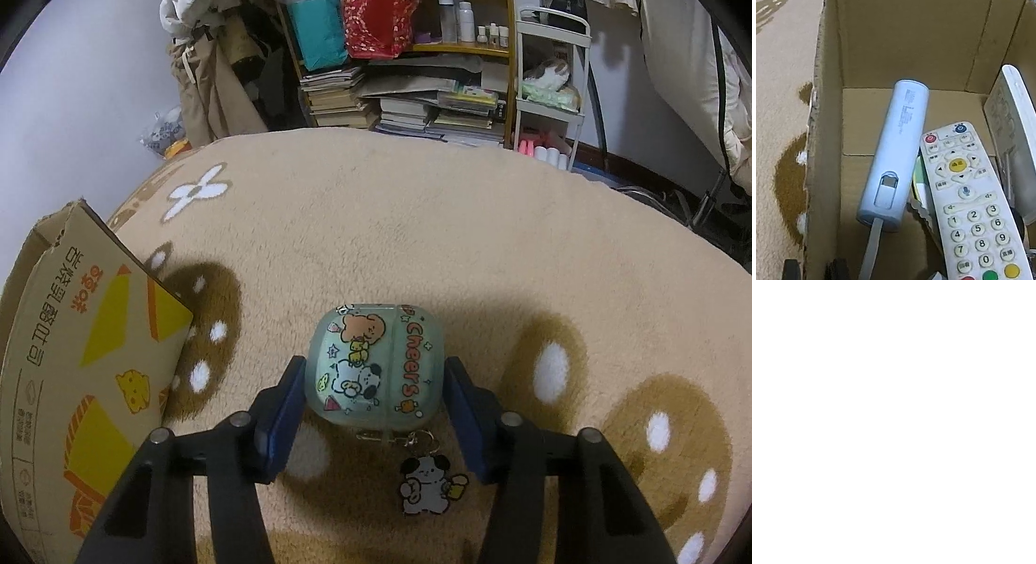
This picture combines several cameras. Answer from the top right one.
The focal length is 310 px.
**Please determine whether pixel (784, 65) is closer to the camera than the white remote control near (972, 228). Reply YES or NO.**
NO.

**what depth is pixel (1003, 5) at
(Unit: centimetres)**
Roughly 20.5 cm.

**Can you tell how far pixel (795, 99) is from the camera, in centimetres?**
Estimated at 26.8 cm.

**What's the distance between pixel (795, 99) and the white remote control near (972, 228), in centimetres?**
Straight line: 18.9 cm.

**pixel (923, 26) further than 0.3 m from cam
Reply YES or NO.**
NO.

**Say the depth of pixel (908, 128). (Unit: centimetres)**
That's 20.9 cm.

